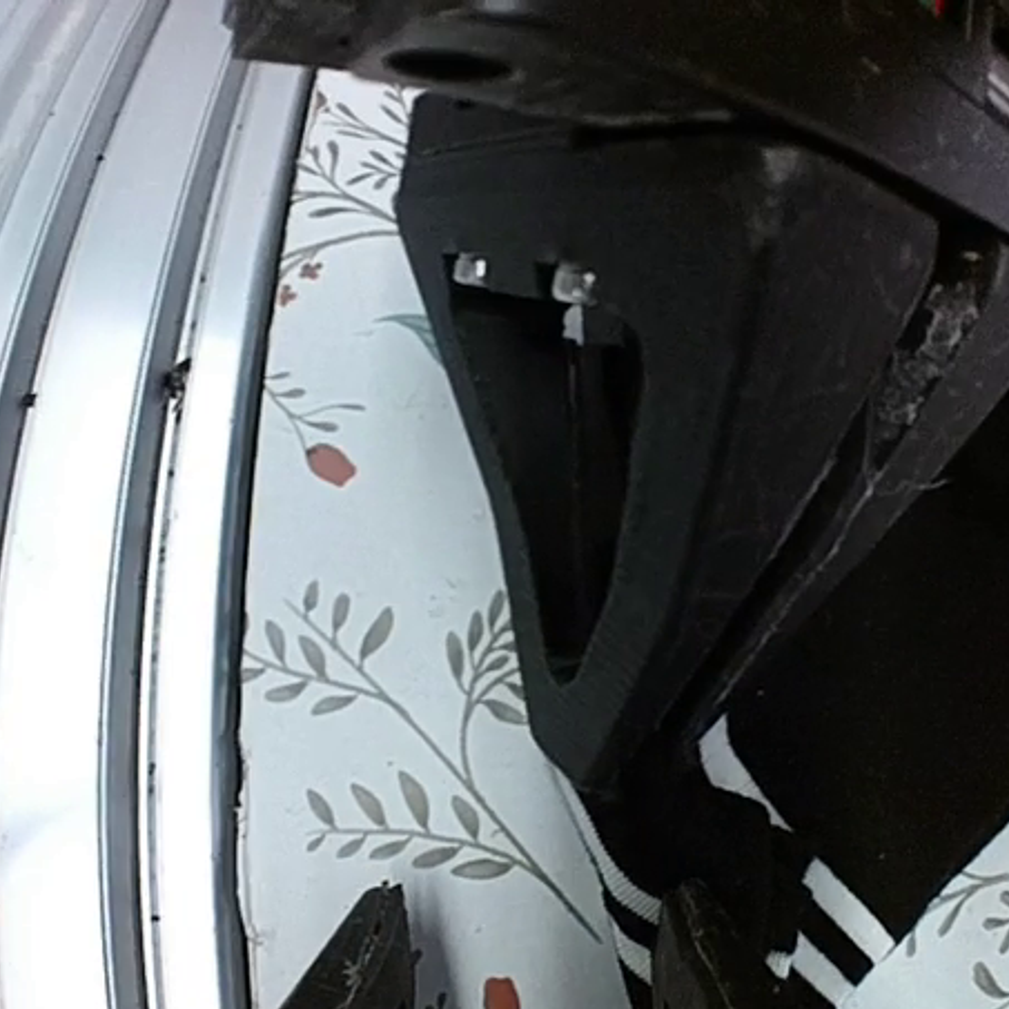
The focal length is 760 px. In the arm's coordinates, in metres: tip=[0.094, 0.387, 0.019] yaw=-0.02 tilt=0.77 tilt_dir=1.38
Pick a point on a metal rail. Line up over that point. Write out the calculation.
Metal rail: pixel (79, 560)
Where the gripper would land: (524, 905)
Error right in the picture ≈ -0.072 m
Error up in the picture ≈ 0.052 m
Picture right, in the arm's axes = (cos(yaw), sin(yaw)) = (cos(-0.02), sin(-0.02)) = (1.000, -0.020)
Picture up, in the arm's axes = (-sin(yaw), cos(yaw)) = (0.020, 1.000)
Move = error right * picture right + error up * picture up = -0.072 * (1.000, -0.020) + 0.052 * (0.020, 1.000) = (-0.071, 0.053) m
Target = tip + move = (0.094, 0.387) + (-0.071, 0.053) = (0.023, 0.440) m
Length of the move = sqrt((-0.071)^2 + 0.053^2) = 0.089 m
Lined up before the move (within 0.02 m)? 0.089 >= 0.02, so no
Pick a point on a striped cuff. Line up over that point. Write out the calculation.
Striped cuff: pixel (789, 914)
Where the gripper would land: (524, 905)
Error right in the picture ≈ 0.041 m
Error up in the picture ≈ -0.005 m
Picture right, in the arm's axes = (cos(yaw), sin(yaw)) = (cos(-0.02), sin(-0.02)) = (1.000, -0.020)
Picture up, in the arm's axes = (-sin(yaw), cos(yaw)) = (0.020, 1.000)
Move = error right * picture right + error up * picture up = 0.041 * (1.000, -0.020) + (-0.005) * (0.020, 1.000) = (0.041, -0.006) m
Target = tip + move = (0.094, 0.387) + (0.041, -0.006) = (0.135, 0.381) m
Length of the move = sqrt(0.041^2 + (-0.006)^2) = 0.041 m
Lined up before the move (within 0.02 m)? 0.041 >= 0.02, so no
